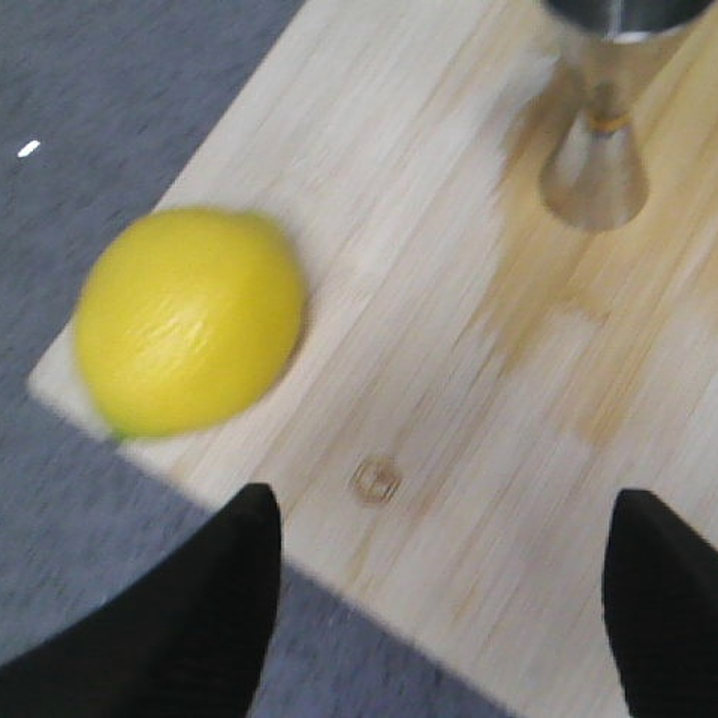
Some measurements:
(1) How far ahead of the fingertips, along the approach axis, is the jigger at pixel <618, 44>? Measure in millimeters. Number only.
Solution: 84
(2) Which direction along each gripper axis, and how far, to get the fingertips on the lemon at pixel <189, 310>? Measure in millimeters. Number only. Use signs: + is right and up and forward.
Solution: -74, +1, +109
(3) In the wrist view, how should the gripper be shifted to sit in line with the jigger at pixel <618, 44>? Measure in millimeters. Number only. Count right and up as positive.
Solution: +41, +73
